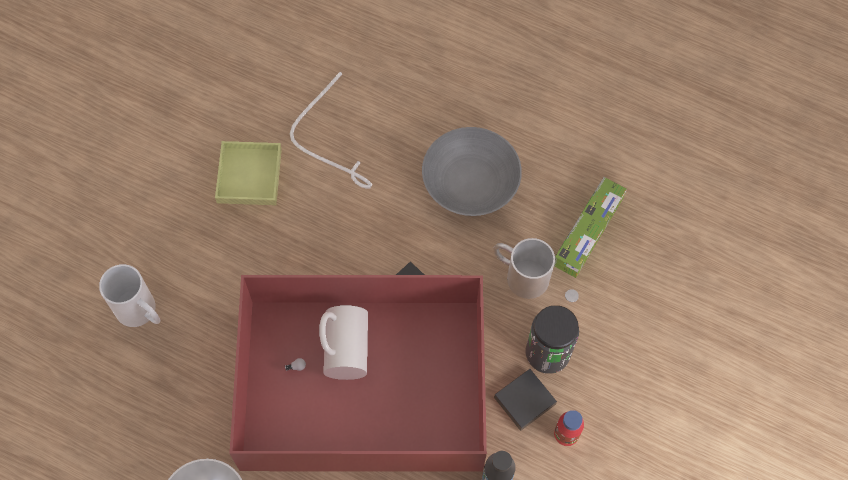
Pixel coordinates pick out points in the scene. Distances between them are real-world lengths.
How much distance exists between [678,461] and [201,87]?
110.4cm

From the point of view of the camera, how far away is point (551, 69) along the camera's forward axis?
2281 millimetres

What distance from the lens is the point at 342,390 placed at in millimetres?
2018

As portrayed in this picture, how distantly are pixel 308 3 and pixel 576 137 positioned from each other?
1.936ft

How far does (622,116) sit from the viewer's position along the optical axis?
224.1 cm

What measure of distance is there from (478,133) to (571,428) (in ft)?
1.909

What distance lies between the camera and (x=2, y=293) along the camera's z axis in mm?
2087

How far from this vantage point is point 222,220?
2147mm

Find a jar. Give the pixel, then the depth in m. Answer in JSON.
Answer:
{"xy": [552, 339], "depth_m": 1.914}

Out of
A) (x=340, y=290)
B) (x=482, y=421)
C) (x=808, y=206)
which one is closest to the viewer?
(x=482, y=421)

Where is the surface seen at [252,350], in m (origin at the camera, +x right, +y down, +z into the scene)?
(-0.294, 0.189, 2.045)

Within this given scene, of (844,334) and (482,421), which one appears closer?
(482,421)

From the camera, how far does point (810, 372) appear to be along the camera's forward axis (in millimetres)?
2040

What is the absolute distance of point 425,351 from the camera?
6.715ft

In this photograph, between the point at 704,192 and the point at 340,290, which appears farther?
the point at 704,192

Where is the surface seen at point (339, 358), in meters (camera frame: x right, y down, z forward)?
(-0.139, 0.195, 1.966)

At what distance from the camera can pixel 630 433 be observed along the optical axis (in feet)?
6.544

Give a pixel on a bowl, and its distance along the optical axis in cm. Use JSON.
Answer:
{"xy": [471, 171], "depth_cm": 218.7}

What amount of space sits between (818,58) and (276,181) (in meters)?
1.063
